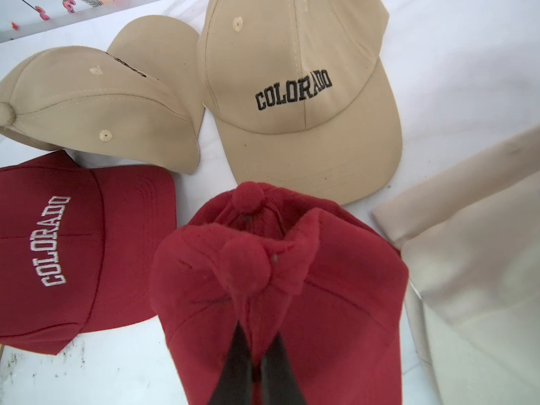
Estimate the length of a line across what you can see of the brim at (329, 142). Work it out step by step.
Physical span ≈ 16.2 cm
Edges: (234, 176), (399, 119)
Span in the image = √((399 − 234)² + (176 − 119)²) = 175 px
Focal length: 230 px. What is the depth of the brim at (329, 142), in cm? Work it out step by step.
Depth = focal length × physical span ÷ span in the image = 230 × 16.2 ÷ 175 = 21.3 cm
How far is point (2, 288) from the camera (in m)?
0.178
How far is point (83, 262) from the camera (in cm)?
20.3
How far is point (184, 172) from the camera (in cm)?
23.2
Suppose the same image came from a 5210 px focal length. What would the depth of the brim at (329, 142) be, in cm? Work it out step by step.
Depth = focal length × physical span ÷ span in the image = 5210 × 16.2 ÷ 175 = 482.3 cm
